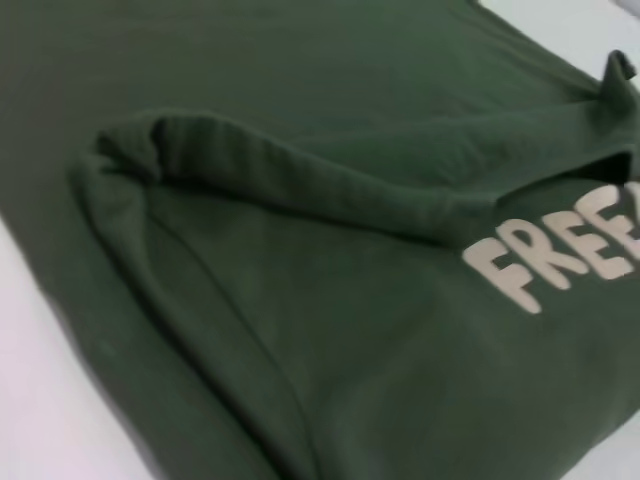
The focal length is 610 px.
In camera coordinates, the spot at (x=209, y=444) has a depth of 8 inches.
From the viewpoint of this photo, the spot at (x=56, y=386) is 8 inches away.
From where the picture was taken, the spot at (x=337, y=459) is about 8 inches away.
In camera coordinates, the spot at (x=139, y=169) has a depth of 11 inches.
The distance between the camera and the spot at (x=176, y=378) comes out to 8 inches.
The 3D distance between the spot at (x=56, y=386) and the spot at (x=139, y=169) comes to 4 inches.
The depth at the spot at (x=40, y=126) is 11 inches.
